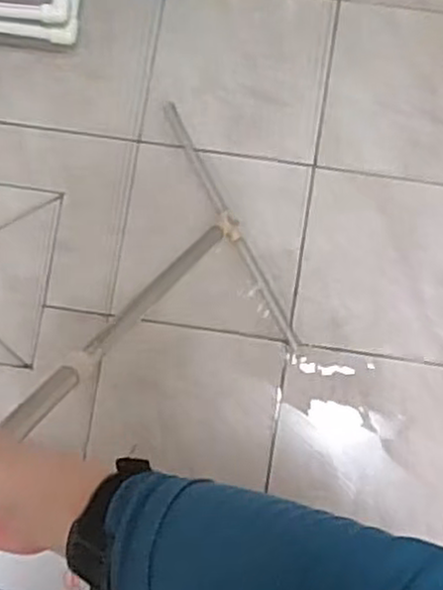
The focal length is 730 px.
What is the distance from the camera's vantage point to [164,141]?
1.23 meters

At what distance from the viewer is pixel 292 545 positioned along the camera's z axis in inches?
11.24

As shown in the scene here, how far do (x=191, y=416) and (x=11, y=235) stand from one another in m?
0.43

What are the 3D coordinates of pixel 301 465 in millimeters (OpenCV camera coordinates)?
(127, 269, 1143)

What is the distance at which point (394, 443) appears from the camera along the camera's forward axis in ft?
3.75

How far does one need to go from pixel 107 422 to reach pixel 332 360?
1.222ft

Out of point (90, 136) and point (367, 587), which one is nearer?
point (367, 587)

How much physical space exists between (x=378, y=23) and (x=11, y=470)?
1.02 m

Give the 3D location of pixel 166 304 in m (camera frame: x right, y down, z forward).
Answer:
(-0.086, 0.017, 1.170)

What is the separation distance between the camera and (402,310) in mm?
1160

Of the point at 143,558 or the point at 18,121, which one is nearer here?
the point at 143,558

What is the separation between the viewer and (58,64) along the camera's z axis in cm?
126.1

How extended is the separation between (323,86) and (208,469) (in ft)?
2.14

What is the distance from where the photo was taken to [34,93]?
1.26 m

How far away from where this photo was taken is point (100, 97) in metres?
1.25

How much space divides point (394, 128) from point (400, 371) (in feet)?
1.27

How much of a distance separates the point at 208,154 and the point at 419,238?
37.0 cm

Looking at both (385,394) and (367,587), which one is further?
(385,394)

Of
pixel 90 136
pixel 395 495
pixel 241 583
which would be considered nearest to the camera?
pixel 241 583

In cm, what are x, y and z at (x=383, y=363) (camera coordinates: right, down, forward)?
(25.7, 10.9, 116.0)

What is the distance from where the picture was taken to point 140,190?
1.23 meters

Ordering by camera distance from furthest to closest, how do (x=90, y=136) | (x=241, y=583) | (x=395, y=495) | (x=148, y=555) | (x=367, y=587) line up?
1. (x=90, y=136)
2. (x=395, y=495)
3. (x=148, y=555)
4. (x=241, y=583)
5. (x=367, y=587)

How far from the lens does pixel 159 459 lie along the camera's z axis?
1.15 meters
